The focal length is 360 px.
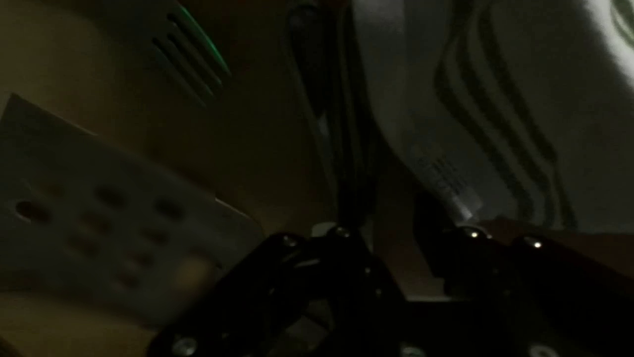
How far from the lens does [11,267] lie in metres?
0.205

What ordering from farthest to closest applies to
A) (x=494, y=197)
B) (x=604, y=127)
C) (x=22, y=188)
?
(x=22, y=188)
(x=494, y=197)
(x=604, y=127)

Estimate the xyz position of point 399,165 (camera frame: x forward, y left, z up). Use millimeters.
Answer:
(173, -39, 7)

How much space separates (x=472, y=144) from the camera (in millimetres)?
133

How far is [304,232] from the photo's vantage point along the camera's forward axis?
0.626ft

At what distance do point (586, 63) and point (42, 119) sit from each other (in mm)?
201

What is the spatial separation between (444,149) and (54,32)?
0.560 feet

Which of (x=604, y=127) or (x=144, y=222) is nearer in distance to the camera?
(x=604, y=127)

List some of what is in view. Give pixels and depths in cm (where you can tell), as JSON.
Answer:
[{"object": "slotted turner", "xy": [124, 262], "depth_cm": 19.4}, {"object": "striped towel", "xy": [504, 99]}]

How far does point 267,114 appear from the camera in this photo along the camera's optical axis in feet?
0.549

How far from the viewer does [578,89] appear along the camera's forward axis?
0.361 feet

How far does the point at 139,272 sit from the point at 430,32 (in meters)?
0.184

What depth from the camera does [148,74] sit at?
162 mm

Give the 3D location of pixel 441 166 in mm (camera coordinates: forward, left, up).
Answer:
(141, -48, 5)

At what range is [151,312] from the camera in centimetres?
21.1

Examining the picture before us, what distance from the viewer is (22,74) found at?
0.164 meters

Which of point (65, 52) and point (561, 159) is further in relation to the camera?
point (65, 52)

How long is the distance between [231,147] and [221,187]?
0.074 ft
